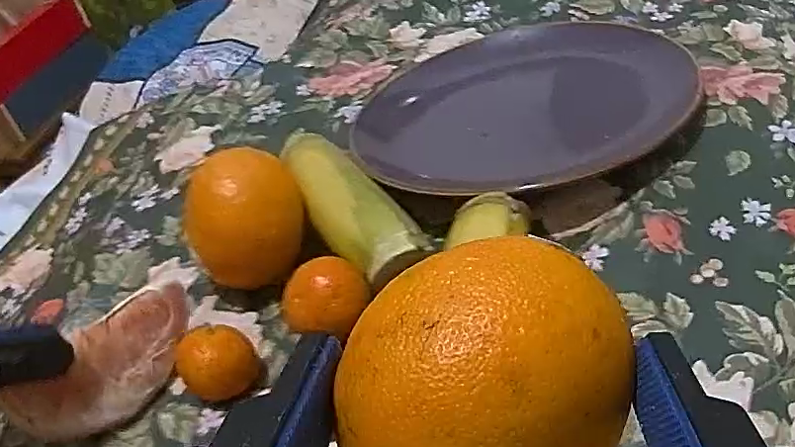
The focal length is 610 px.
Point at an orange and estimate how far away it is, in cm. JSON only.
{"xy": [486, 373], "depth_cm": 9.2}
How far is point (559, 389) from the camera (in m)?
0.095
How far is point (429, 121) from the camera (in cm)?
35.5
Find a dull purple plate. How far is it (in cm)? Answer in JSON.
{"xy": [541, 106], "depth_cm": 34.6}
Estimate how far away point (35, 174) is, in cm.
78.6
